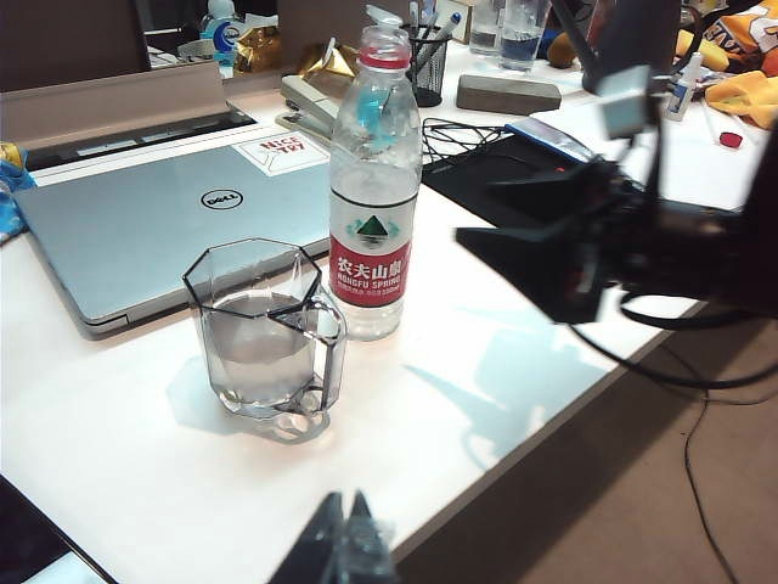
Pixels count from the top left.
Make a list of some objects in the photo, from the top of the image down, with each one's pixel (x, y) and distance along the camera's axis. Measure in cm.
1. clear drinking glass: [494, 20]; 103.5 cm
2. blue white plastic bottle: [220, 24]; 94.4 cm
3. clear drinking glass: [523, 26]; 96.3 cm
4. orange cloth: [750, 37]; 107.7 cm
5. black mesh pen holder: [426, 72]; 84.8 cm
6. white glue bottle: [683, 90]; 86.9 cm
7. orange cloth: [754, 95]; 91.6 cm
8. gray rectangular block: [497, 95]; 84.8 cm
9. gray stapler: [313, 113]; 71.8 cm
10. red bottle cap: [729, 139]; 81.6 cm
11. clear plastic water bottle: [376, 158]; 34.9 cm
12. black mouse pad: [466, 181]; 67.1 cm
13. silver Dell laptop: [119, 243]; 48.3 cm
14. clear glass mug: [272, 340]; 32.5 cm

